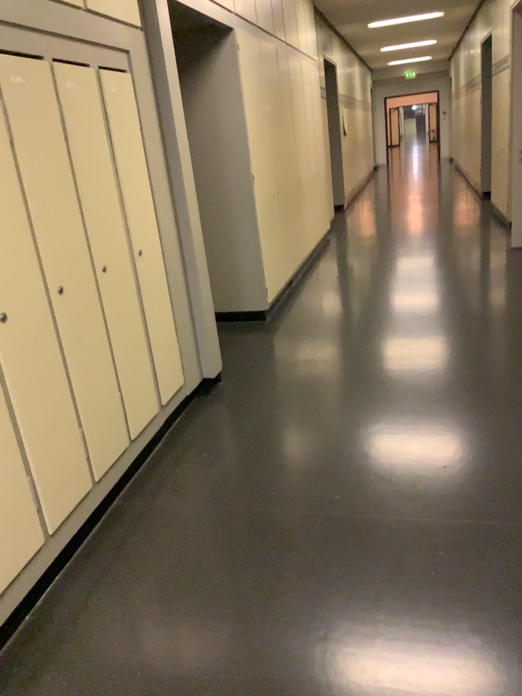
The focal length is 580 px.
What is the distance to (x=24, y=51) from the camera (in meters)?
1.98

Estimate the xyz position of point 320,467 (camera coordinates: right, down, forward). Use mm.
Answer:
(269, 562, 2568)

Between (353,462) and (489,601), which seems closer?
(489,601)

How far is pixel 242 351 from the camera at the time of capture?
4109 mm

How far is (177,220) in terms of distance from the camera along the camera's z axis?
310cm

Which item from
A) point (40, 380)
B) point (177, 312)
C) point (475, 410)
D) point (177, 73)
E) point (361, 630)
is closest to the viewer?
point (361, 630)

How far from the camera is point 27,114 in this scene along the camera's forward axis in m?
1.96

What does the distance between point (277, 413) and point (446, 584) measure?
56.4 inches

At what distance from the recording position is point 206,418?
10.4 feet

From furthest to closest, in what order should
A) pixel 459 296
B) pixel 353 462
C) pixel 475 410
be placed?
1. pixel 459 296
2. pixel 475 410
3. pixel 353 462

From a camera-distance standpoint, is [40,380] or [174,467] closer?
[40,380]

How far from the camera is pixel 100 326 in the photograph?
2369 millimetres

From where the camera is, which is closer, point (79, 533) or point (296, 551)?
point (296, 551)

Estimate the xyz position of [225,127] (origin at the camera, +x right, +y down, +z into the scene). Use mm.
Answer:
(-251, -1564, 4281)

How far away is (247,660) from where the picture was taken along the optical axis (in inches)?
65.5

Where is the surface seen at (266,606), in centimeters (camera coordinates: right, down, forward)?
(2, 84, 184)

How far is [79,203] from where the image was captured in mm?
2232

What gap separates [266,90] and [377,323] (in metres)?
2.23

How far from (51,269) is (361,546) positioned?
147 cm

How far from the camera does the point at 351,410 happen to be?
10.0 feet

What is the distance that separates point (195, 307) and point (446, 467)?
1637 mm

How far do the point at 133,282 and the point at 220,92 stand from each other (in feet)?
7.30

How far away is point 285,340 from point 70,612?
258 cm
